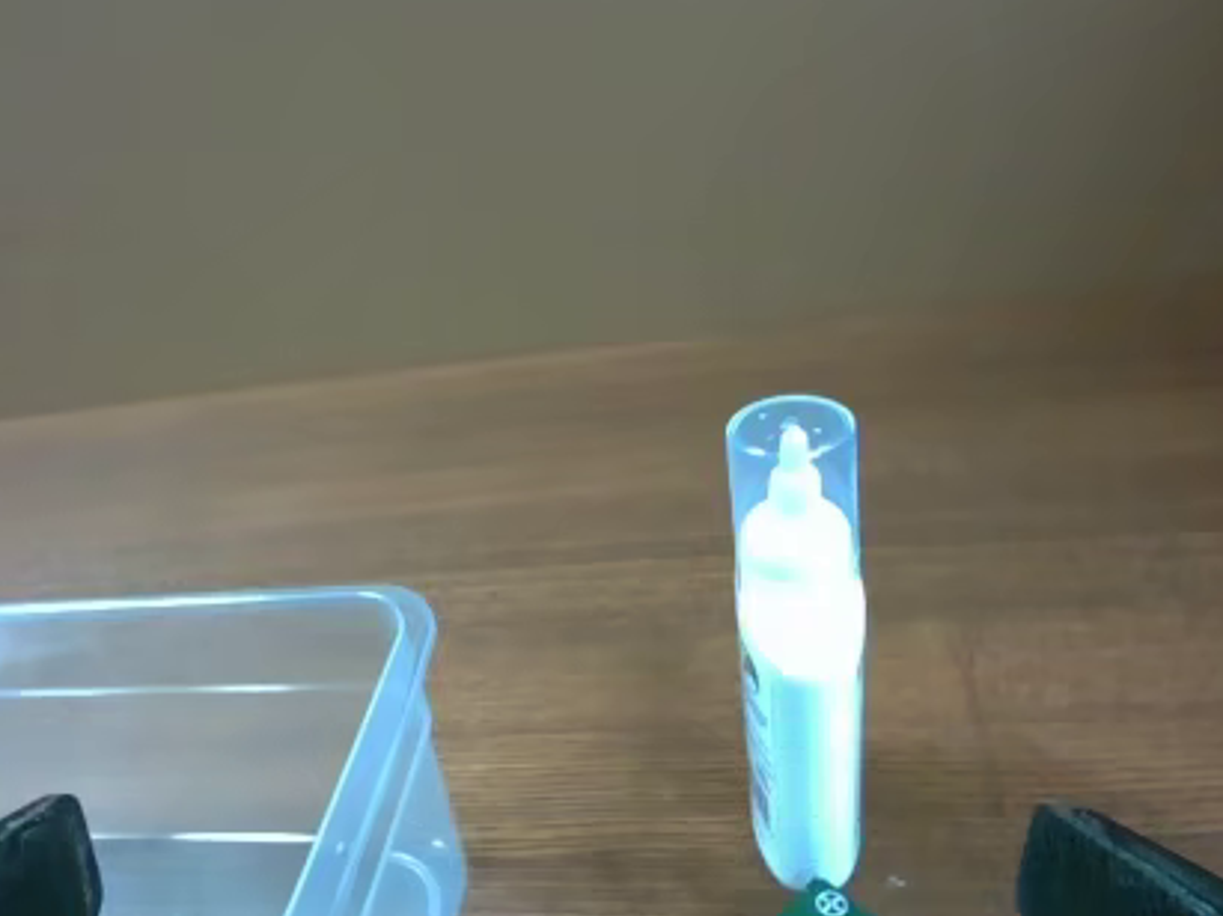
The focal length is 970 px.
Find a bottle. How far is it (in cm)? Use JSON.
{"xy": [819, 822], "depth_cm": 25.1}
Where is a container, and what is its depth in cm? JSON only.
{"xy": [218, 709], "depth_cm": 29.7}
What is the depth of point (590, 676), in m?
0.365
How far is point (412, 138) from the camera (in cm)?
55.1
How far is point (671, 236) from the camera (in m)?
0.570
